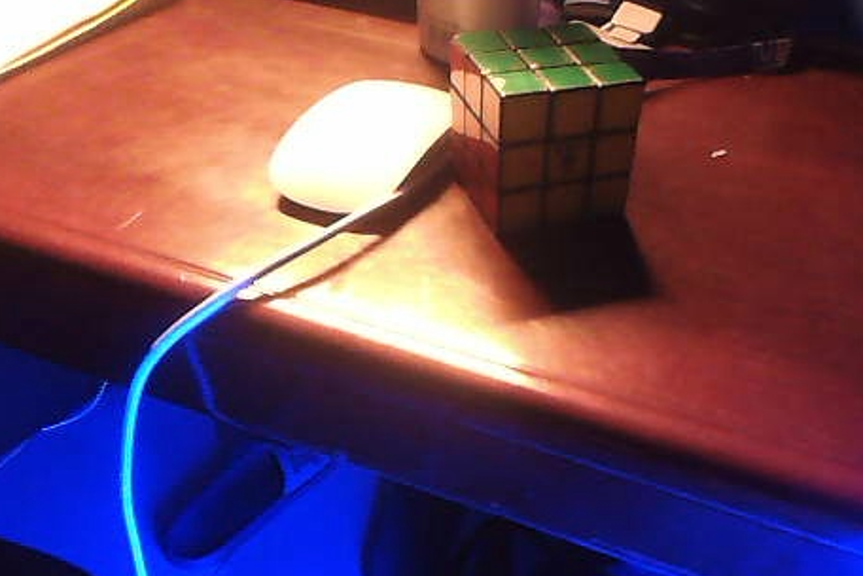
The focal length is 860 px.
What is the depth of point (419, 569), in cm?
104.4
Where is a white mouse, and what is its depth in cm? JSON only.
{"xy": [343, 160], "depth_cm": 35.3}
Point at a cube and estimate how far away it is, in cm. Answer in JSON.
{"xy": [545, 99], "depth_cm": 30.7}
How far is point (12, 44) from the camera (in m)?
0.421
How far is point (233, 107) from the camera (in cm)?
40.6
